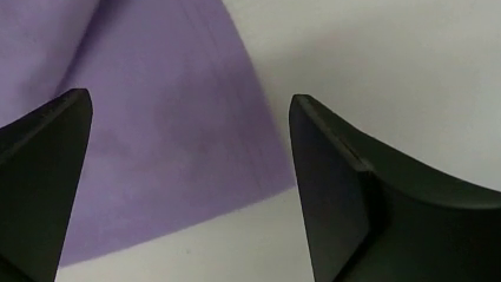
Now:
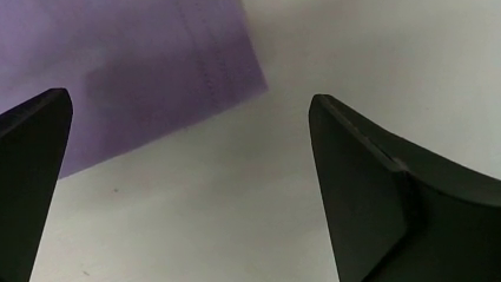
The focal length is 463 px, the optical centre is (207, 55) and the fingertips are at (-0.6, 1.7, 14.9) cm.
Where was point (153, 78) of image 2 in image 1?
[220, 173]
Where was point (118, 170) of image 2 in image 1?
[191, 237]
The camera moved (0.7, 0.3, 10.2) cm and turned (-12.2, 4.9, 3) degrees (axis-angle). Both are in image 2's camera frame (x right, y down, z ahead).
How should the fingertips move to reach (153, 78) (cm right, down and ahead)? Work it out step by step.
Same point in image 1: (220, 173)
Lens distortion: small
Corrected for the turn = (220, 173) rotated by (12.2, -4.9, -3) degrees = (184, 72)
Parallax in x = 184 − 153 = 31 px
Pixels from centre = 184 − 207 = -23 px
Depth = (focal length × move right − pixels from centre × move ahead) ÷ parallax = (463 × 0.7 − (-23) × 10.2) ÷ 31 = (324.1 − (-234.6)) ÷ 31 = 558.7 ÷ 31 = 18.0 cm
Right of the camera = (x − centre x) × depth ÷ focal length = (153 − 207) × 18.0 ÷ 463 = -2.1 cm
Down from the camera = (y − centre y) × depth ÷ focal length = (78 − 55) × 18.0 ÷ 463 = 0.9 cm
Offset = (right, down, depth) − fingertips = (-2.1, 0.9, 18.0) − (-0.6, 1.7, 14.9) = (-1.5, -0.8, 3.1) cm
Between the fingers? no
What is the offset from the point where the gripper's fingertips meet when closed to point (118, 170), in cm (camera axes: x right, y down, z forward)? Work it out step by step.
Same point in image 1: (191, 237)
Lens distortion: small
Corrected for the turn = (191, 237) rotated by (12.2, -4.9, -3) degrees = (160, 133)
Parallax in x = 160 − 118 = 42 px
Pixels from centre = 160 − 207 = -47 px
Depth = (focal length × move right − pixels from centre × move ahead) ÷ parallax = (463 × 0.7 − (-47) × 10.2) ÷ 42 = (324.1 − (-479.4)) ÷ 42 = 803.5 ÷ 42 = 19.1 cm
Right of the camera = (x − centre x) × depth ÷ focal length = (118 − 207) × 19.1 ÷ 463 = -3.7 cm
Down from the camera = (y − centre y) × depth ÷ focal length = (170 − 55) × 19.1 ÷ 463 = 4.7 cm
Offset = (right, down, depth) − fingertips = (-3.7, 4.7, 19.1) − (-0.6, 1.7, 14.9) = (-3.1, 3.0, 4.2) cm
Between the fingers? no
